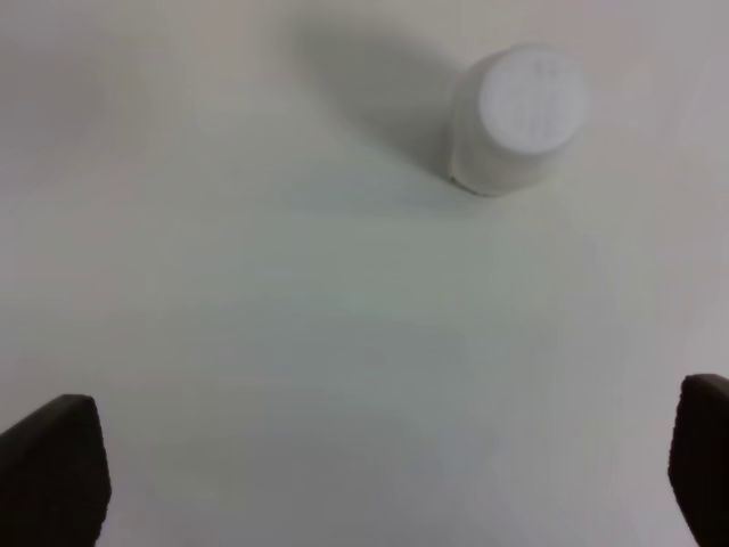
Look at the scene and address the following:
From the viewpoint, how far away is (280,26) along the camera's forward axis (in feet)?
1.275

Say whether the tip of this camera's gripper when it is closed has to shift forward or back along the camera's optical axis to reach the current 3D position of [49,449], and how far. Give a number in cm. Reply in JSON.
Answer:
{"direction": "back", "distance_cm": 1.9}

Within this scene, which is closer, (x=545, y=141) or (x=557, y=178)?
(x=545, y=141)

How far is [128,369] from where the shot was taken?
41.2 cm

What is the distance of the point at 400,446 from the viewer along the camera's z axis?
16.03 inches

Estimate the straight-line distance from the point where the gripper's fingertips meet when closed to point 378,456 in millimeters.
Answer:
299

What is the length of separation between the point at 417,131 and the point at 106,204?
7.22 inches

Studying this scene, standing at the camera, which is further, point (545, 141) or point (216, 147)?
point (216, 147)

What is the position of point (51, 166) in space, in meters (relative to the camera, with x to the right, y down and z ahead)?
(-0.182, -0.062, 0.403)

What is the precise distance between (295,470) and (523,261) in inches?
7.10

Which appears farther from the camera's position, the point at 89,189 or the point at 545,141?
the point at 89,189

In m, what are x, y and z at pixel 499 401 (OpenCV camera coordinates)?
(0.076, 0.073, 0.401)

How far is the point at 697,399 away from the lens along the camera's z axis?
0.365 feet

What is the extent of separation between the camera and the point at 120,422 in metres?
0.415

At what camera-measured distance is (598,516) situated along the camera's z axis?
0.404 meters

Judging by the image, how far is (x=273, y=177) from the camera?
0.397 meters

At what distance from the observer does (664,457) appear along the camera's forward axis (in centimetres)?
39.9

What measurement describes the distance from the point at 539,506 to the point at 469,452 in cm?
5.1

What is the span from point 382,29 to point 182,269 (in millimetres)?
177

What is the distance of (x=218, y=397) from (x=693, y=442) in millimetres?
332

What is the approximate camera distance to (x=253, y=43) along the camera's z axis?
0.390m

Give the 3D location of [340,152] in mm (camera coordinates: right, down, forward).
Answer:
(-16, -70, 393)

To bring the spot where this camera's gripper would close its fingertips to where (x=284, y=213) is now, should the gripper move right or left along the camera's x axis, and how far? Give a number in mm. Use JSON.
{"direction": "left", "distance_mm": 52}

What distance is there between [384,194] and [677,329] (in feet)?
0.591

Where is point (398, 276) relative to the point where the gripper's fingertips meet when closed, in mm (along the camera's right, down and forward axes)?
(14, -27, 278)
